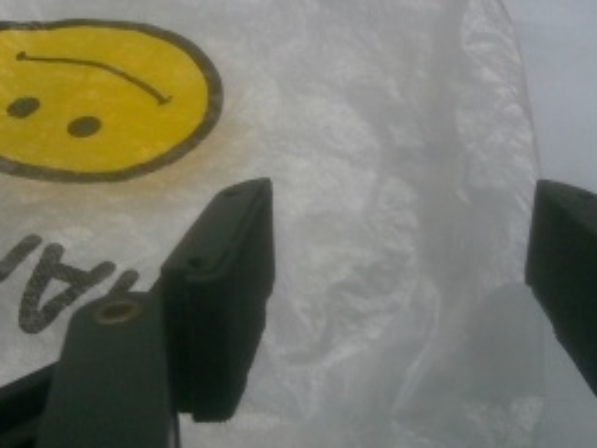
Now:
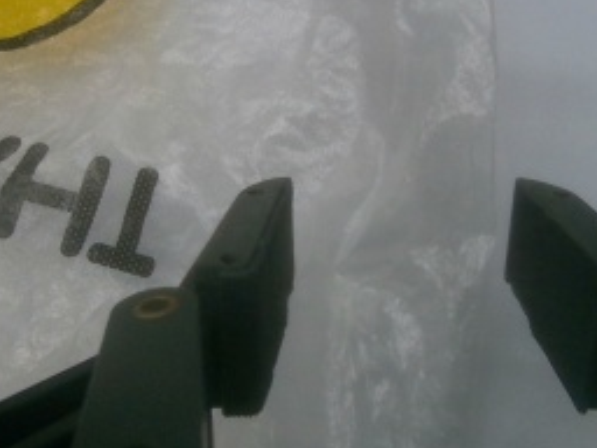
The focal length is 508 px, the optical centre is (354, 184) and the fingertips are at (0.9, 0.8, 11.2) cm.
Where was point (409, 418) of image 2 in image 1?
out of view
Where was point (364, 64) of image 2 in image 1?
[424, 223]
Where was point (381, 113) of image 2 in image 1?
[438, 269]
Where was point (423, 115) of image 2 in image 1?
[479, 279]
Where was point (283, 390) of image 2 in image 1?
out of view
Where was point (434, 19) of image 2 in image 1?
[491, 194]
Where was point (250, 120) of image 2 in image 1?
[319, 264]
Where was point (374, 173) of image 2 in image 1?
[430, 325]
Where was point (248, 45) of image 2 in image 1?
[320, 196]
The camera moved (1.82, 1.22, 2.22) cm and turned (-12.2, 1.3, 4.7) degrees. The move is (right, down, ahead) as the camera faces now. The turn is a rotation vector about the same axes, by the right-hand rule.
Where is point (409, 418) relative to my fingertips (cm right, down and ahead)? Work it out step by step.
Same point in image 1: out of view, so can't triangulate
Depth ≈ 12.8 cm
Right of the camera = (x − centre x) × depth ÷ focal length = (409 − 354) × 12.8 ÷ 508 = 1.4 cm
Down from the camera = (y − centre y) × depth ÷ focal length = (418 − 184) × 12.8 ÷ 508 = 5.9 cm
From the fingertips = (right, down, depth) − fingertips = (1.4, 5.9, 12.8) − (0.9, 0.8, 11.2) = (0.5, 5.1, 1.6) cm
Is that point where the fingertips would close? no
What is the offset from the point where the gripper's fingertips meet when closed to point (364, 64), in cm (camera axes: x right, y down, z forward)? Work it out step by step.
Same point in image 1: (424, 223)
Lens distortion: small
Corrected for the turn = (424, 223) rotated by (12.2, -1.3, -4.7) degrees = (411, 109)
Shift in x = 411 − 364 = 47 px
Pixels from centre = 411 − 354 = 57 px
Depth = (focal length × move right − pixels from centre × move ahead) ÷ shift = (508 × 1.82 − 57 × 2.22) ÷ 47 = (924.56 − 126.54) ÷ 47 = 798.02 ÷ 47 = 17.0 cm
Right of the camera = (x − centre x) × depth ÷ focal length = (364 − 354) × 17.0 ÷ 508 = 0.3 cm
Down from the camera = (y − centre y) × depth ÷ focal length = (64 − 184) × 17.0 ÷ 508 = -4.0 cm
From the fingertips = (right, down, depth) − fingertips = (0.3, -4.0, 17.0) − (0.9, 0.8, 11.2) = (-0.6, -4.8, 5.8) cm
Is that point where the fingertips would close? no
